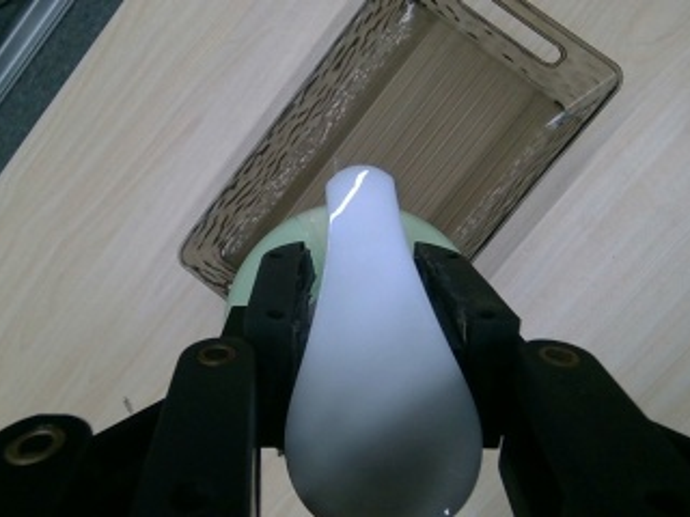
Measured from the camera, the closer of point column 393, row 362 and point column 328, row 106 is point column 393, row 362.
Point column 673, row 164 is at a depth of 0.358 m.
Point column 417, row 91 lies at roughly 0.368 m from the camera.
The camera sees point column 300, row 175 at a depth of 0.376 m.
